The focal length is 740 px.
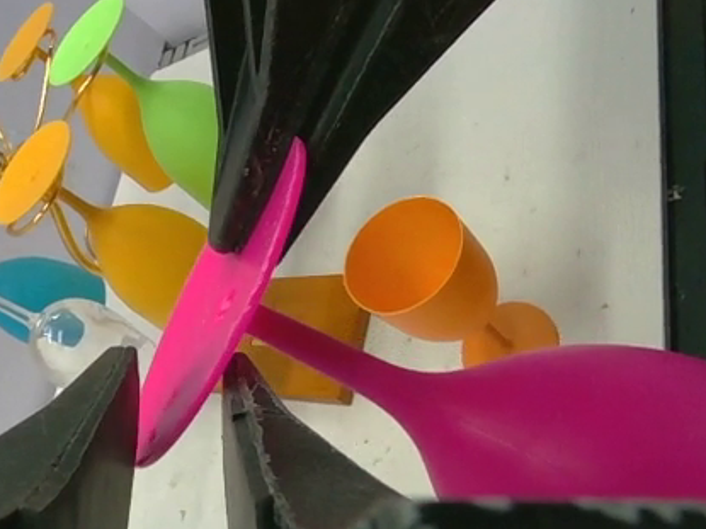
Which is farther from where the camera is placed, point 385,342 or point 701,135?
point 385,342

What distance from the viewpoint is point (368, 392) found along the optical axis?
0.16 metres

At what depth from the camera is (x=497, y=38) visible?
0.75 meters

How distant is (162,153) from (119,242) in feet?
0.29

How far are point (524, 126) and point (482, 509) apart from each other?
680mm

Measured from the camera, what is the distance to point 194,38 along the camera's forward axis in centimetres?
113.7

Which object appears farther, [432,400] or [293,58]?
[432,400]

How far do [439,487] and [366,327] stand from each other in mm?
512

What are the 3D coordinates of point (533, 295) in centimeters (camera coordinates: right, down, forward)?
(13.6, 2.4, 61.0)

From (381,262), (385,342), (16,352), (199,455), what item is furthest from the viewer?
(16,352)

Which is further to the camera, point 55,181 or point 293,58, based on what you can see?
point 55,181

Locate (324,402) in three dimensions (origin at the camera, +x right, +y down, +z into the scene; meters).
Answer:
(-0.027, 0.122, 0.656)

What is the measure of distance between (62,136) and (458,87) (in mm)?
437

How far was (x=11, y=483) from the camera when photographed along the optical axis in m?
0.07

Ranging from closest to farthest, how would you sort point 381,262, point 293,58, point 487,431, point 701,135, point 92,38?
point 293,58, point 487,431, point 92,38, point 381,262, point 701,135

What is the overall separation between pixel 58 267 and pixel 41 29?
0.20 metres

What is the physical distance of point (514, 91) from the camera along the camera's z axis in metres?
0.71

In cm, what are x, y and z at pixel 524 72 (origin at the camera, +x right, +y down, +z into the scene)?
(15.1, -17.4, 71.5)

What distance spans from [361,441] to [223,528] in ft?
0.53

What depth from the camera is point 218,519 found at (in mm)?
675

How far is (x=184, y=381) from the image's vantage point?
0.14 meters

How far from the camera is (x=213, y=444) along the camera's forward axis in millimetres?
718

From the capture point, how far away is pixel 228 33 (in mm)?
167
